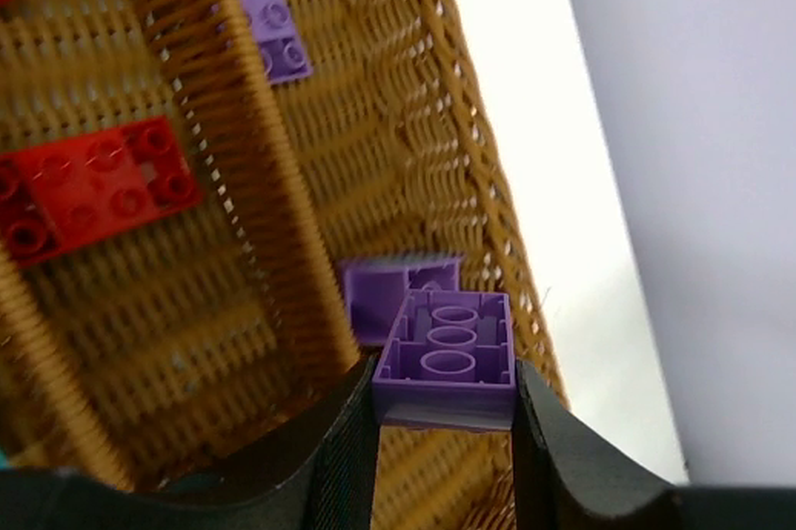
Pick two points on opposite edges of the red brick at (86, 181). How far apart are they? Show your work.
Real span: about 3.1 cm
Edge pixels: (72, 139), (105, 238)
Span in pixels = sqrt((105 - 72)^2 + (238 - 139)^2) = 104 px
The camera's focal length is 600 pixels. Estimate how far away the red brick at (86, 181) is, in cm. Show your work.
Distance = focal length * real span / span in pixels = 600 * 3.1 / 104 = 17.9 cm
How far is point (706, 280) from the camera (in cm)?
48.9
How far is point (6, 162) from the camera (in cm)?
17.1
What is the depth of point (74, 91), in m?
0.20
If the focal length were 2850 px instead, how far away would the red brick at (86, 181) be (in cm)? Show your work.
Distance = focal length * real span / span in pixels = 2850 * 3.1 / 104 = 85.0 cm
